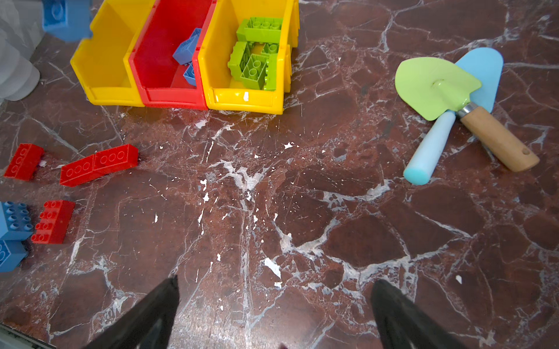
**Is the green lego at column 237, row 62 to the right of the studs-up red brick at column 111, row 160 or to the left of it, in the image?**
Right

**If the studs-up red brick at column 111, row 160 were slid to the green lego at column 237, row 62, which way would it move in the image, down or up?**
Up

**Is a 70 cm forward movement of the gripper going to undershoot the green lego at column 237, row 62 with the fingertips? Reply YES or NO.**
NO

